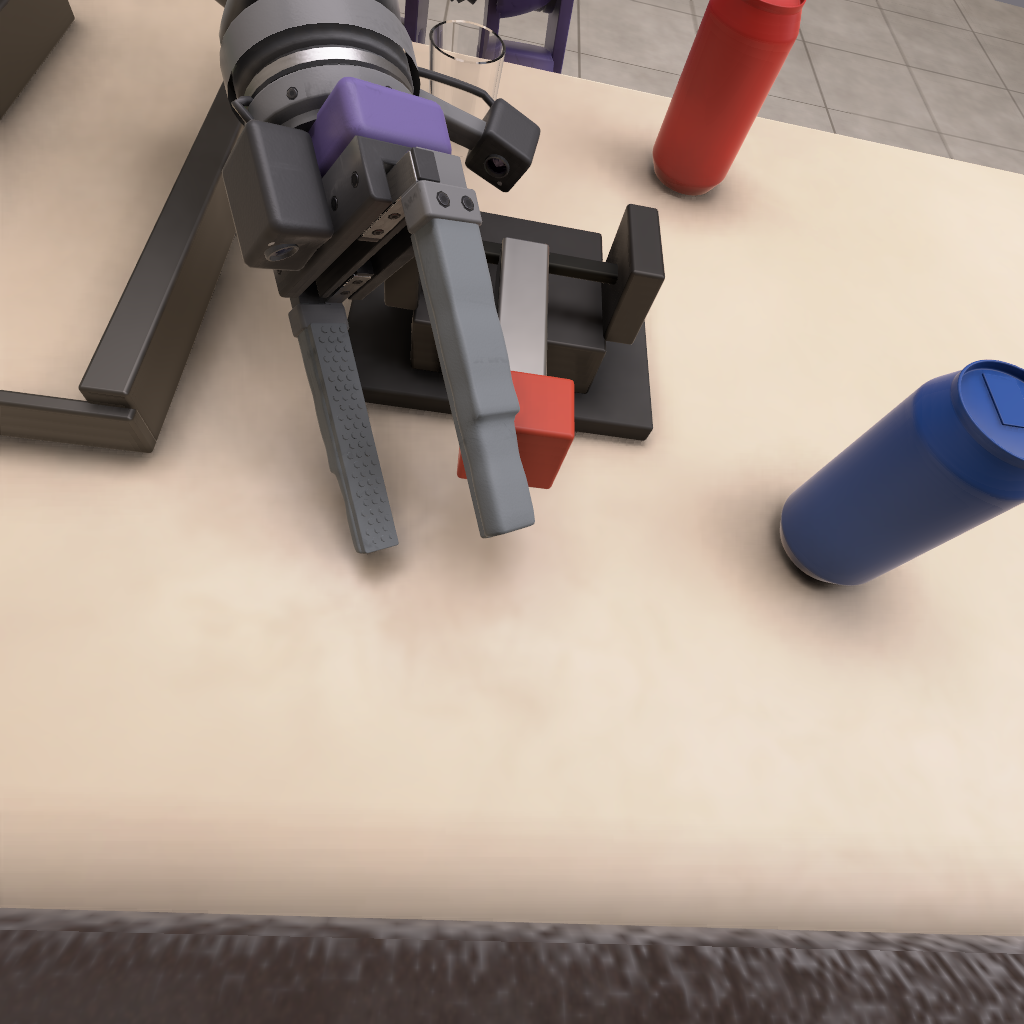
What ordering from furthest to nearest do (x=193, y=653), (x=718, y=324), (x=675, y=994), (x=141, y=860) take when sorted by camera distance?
(x=718, y=324), (x=193, y=653), (x=141, y=860), (x=675, y=994)

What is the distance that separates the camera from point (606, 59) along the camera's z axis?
2036 mm

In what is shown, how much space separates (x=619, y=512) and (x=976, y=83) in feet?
10.794

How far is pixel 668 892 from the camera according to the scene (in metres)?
0.239

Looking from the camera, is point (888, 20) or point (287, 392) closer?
point (287, 392)

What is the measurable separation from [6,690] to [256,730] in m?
0.094

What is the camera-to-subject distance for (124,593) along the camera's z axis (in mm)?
255

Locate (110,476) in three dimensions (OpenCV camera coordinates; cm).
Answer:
(-18.3, -1.6, 27.7)

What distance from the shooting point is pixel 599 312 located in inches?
12.24

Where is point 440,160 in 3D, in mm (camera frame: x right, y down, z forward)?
(-22, -109, 188)

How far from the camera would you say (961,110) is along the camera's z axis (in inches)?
91.16

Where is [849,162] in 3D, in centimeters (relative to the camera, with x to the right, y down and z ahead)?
(28.4, -29.4, 51.1)

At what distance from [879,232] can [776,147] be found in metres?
0.112

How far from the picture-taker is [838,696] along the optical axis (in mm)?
290

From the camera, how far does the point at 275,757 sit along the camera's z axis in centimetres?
23.7

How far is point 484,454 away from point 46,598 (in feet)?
0.652

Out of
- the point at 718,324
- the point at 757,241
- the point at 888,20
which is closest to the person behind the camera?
the point at 718,324

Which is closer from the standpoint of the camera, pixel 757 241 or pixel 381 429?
pixel 381 429

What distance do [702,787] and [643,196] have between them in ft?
1.284

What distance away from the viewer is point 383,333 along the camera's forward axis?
325 mm

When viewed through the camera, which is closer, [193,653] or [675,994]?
[675,994]

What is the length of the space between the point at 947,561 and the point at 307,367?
1.150 feet

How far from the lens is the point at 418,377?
316mm
